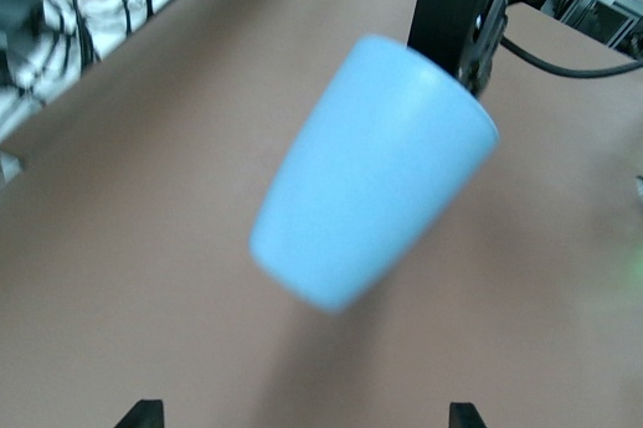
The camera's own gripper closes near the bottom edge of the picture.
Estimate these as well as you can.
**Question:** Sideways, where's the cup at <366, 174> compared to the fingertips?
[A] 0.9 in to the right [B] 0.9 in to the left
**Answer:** A

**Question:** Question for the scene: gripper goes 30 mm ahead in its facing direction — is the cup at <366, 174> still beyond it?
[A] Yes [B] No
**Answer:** A

